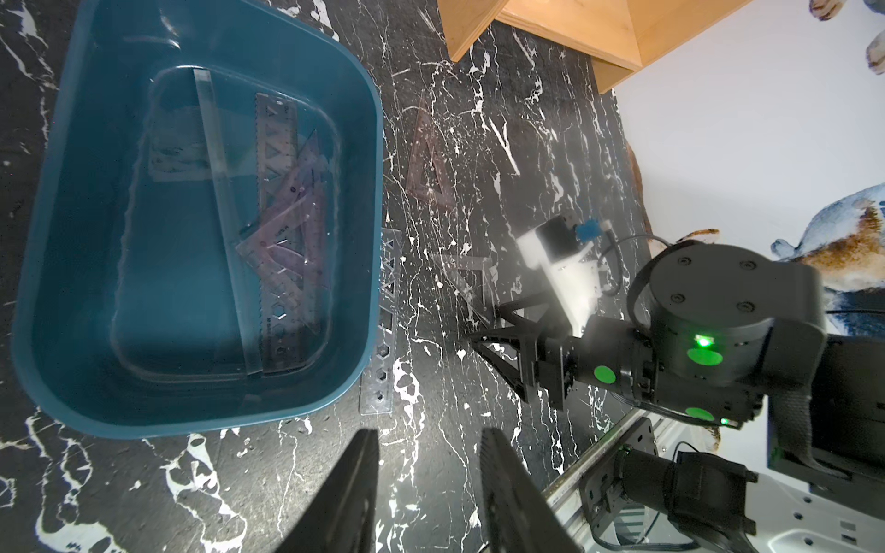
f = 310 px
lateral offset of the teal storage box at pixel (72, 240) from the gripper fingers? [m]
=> 0.183m left.
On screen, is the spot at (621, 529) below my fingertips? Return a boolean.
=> True.
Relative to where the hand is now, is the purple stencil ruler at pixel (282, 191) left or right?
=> Left.
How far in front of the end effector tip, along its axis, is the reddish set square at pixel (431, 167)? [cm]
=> 29.2cm.
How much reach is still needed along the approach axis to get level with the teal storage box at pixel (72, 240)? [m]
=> 0.084m.
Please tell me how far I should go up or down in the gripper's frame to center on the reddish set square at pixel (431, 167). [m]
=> 0.029m up.
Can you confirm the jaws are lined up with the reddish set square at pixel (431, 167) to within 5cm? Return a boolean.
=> True
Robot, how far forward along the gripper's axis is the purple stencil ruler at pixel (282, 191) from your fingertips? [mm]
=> 191mm.
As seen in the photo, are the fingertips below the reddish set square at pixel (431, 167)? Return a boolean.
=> True.
